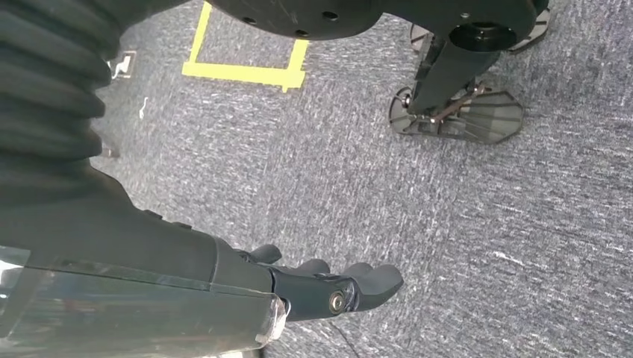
- How far off is pixel <331, 338> from pixel <417, 291>, in m? Number only.
= 0.210
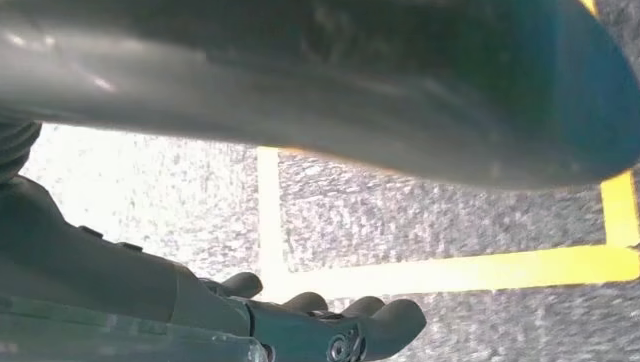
- How far off is pixel <485, 322> from pixel <531, 290>, in m? Number only.
= 0.068
